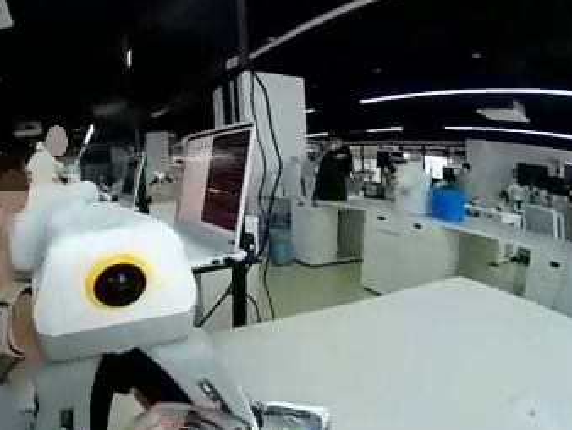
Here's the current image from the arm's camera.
Give me the range from the camera to point <285, 407>.
about 15.4 in
Looking at this photo, would you say the small green packet @ <290, 424> is nearer to the camera than the monitor @ <219, 187>?
yes
quick q: point <278, 253> under 300 in from the cam?
yes
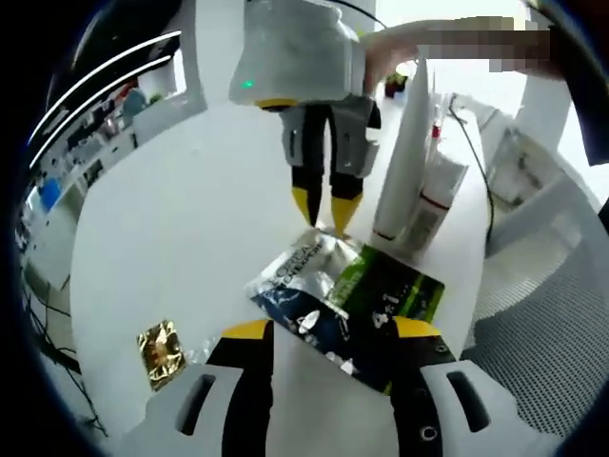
Give me the range from the camera to the white round table @ <181, 238>.
about 8.5 in
Looking at this photo, would you say point <458, 328> is nearer to the camera than the tall white tube @ <404, 162>?
no
quick q: point <323, 291> under 17 in from the cam?
yes
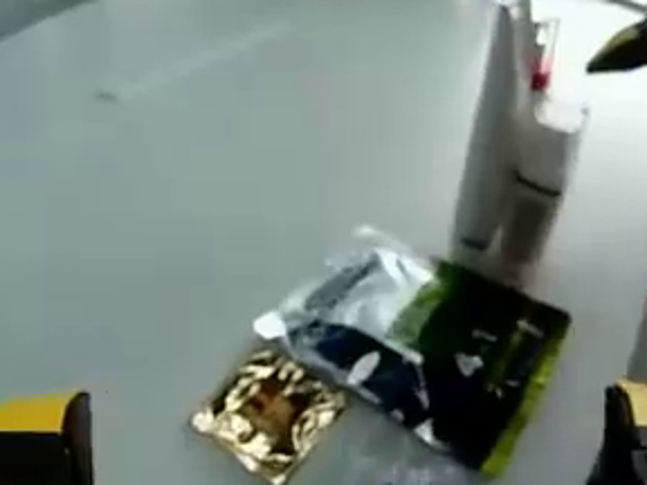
Give me the range from the camera to the tube @ <488, 122>.
about 8.7 in
Looking at this photo, would you say point <66, 409> is nearer to the camera than the sachets @ <409, 360>?
yes
quick q: point <502, 171> under 13 in from the cam?
yes
